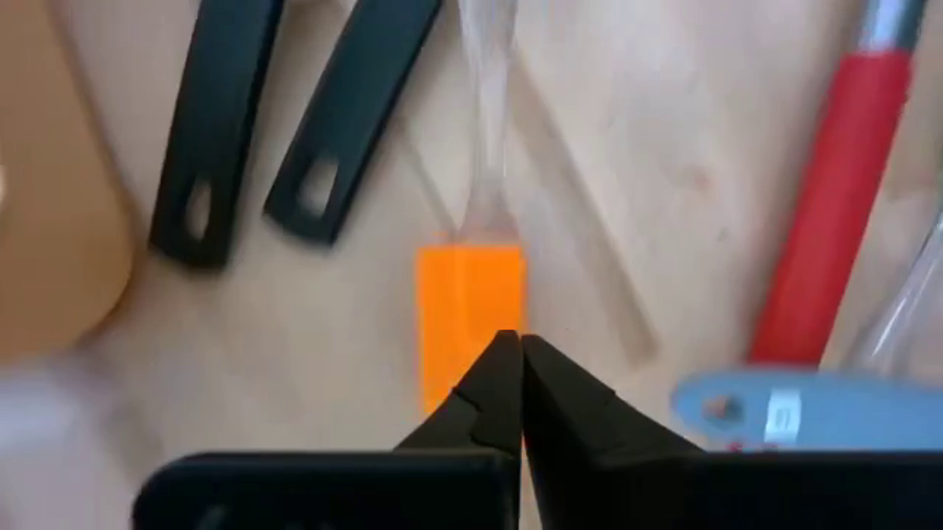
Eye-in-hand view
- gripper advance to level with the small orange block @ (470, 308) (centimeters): 2.5
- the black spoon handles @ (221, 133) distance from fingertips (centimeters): 11.5
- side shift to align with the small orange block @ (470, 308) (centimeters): left by 1.2
